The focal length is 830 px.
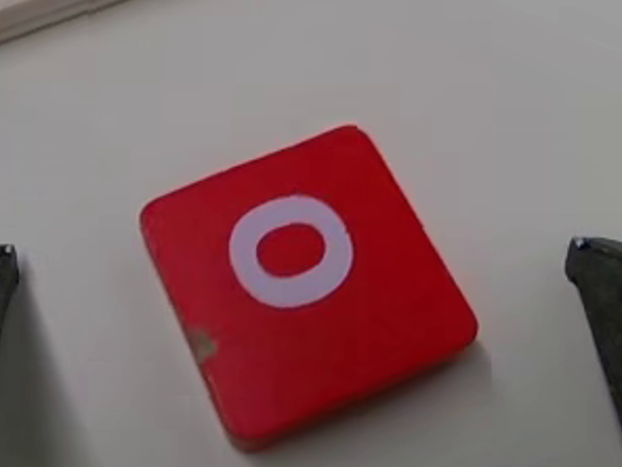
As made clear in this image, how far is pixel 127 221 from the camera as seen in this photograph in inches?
4.27

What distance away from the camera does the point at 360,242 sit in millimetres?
100

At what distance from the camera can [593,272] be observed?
9.7 cm

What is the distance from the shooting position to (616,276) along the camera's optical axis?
0.092 meters

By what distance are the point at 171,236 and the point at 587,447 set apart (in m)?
0.054

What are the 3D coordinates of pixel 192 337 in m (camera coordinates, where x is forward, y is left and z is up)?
(0.094, 0.014, -0.012)

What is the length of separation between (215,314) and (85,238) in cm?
2.4

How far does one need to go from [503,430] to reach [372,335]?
20 millimetres

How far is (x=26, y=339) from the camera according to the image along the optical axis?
100 mm

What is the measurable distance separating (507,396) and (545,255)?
0.064 feet

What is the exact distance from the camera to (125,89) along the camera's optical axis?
11.9 cm

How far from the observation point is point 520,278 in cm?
10.9

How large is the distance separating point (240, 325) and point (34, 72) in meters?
0.054

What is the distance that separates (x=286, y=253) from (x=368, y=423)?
0.022m

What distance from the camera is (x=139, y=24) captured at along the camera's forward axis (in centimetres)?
12.4

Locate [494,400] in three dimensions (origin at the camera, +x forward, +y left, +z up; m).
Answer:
(0.103, -0.021, -0.020)

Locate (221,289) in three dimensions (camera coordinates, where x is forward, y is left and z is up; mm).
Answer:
(96, 10, -6)

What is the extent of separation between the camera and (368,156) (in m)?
0.105
